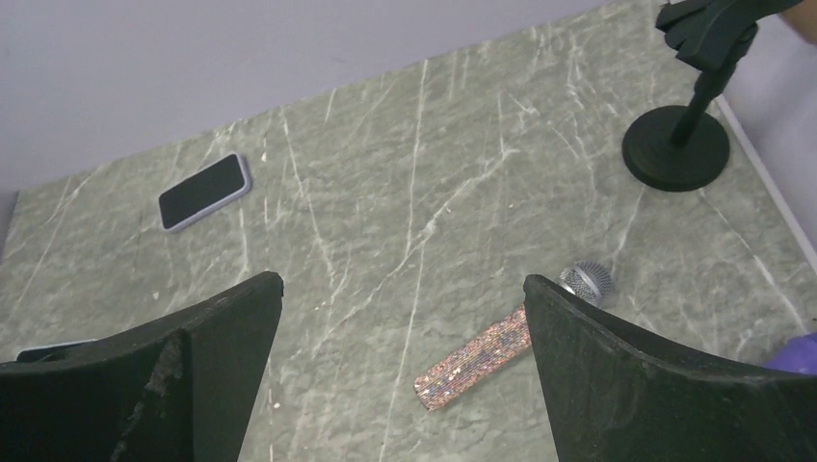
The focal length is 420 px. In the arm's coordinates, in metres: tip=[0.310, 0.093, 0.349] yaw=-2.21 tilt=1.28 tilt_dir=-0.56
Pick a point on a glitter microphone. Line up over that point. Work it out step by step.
Glitter microphone: at (503, 341)
Where the gripper would land: (493, 361)
Gap right in the picture ≈ 0.011 m
Gap up in the picture ≈ 0.020 m
Picture right, in the arm's axes = (cos(yaw), sin(yaw)) = (cos(-2.21), sin(-2.21)) = (-0.597, -0.803)
Picture up, in the arm's axes = (-sin(yaw), cos(yaw)) = (0.803, -0.597)
Move = gap right × picture right + gap up × picture up = 0.011 × (-0.597, -0.803) + 0.020 × (0.803, -0.597) = (0.009, -0.021) m
New position = tip + move = (0.310, 0.093) + (0.009, -0.021) = (0.319, 0.072) m
Length of the move = √(0.009² + (-0.021)²) = 0.023 m
Already lined up (within 0.02 m)? 0.023 ≥ 0.02, so no
